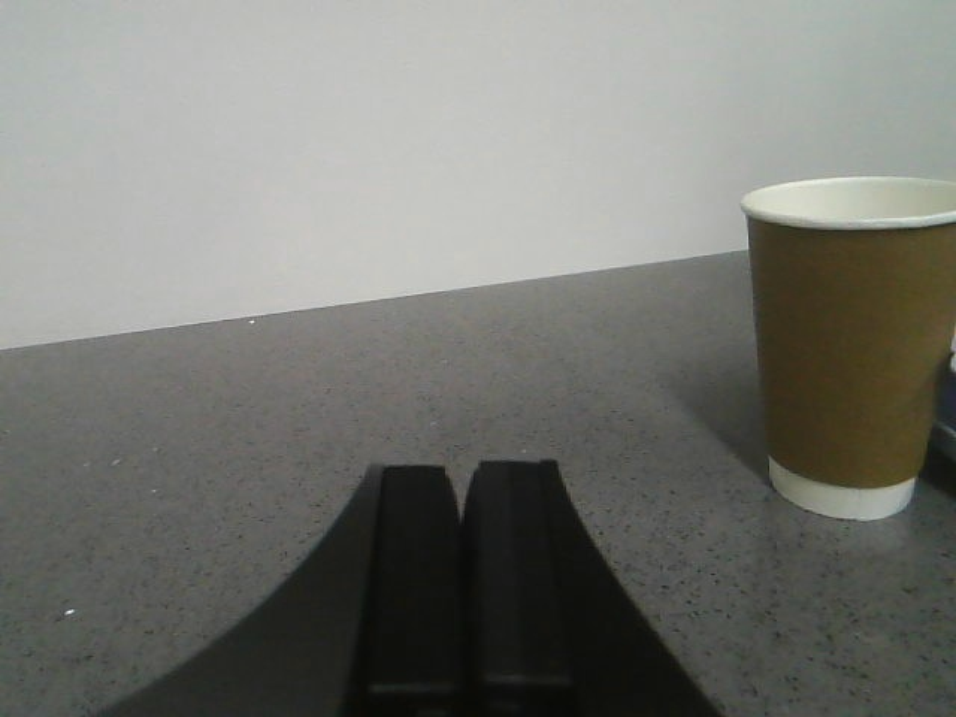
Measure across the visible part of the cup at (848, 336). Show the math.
Actual size: about 14.9 cm
Edges: (848, 178), (848, 519)
Apparent size = 519 - 178 = 341 px
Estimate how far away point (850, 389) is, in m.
0.292
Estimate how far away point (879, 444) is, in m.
0.298
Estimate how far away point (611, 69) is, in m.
0.659
